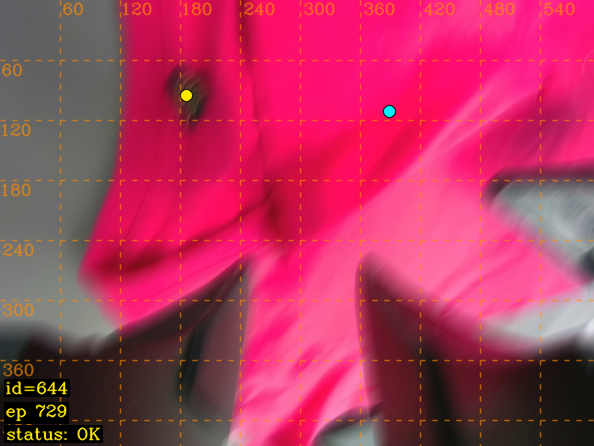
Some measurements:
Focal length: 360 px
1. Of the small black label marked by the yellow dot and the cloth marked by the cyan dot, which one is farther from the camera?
The cloth.
